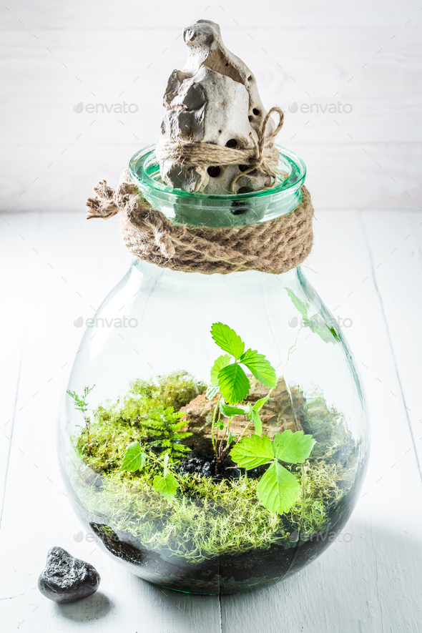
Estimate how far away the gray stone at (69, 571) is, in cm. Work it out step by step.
Opposite edges: (46, 558), (98, 587)
Actual size: about 7.8 cm
Size in pixels = sqrt((98 - 46)^2 + (587 - 558)^2) = 60 px
Focal length: about 670 px
Distance = focal length * actual size / size in pixels = 670 * 7.8 / 60 = 87.1 cm
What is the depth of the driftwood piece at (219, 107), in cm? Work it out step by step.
Opposite edges: (210, 20), (210, 194)
Actual size: about 17.2 cm
Size in pixels = 194 - 20 = 174 px
Distance = focal length * actual size / size in pixels = 670 * 17.2 / 174 = 66.2 cm
